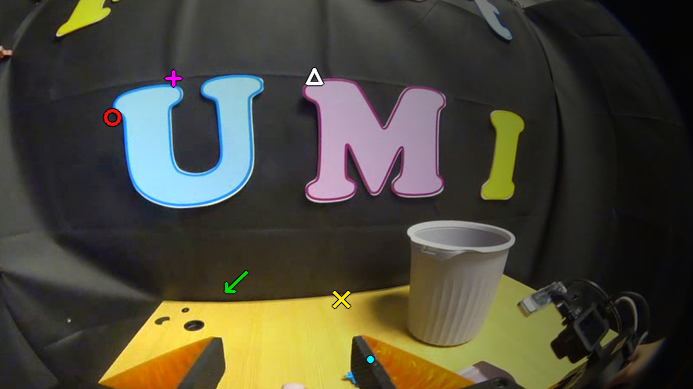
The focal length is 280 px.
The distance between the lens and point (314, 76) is 60cm.
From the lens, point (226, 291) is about 62cm away.
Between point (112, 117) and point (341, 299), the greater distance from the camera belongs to point (341, 299).
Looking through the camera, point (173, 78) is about 48cm away.
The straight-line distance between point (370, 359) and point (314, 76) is 64cm.
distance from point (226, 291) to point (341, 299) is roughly 33cm
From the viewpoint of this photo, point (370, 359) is 11cm away.
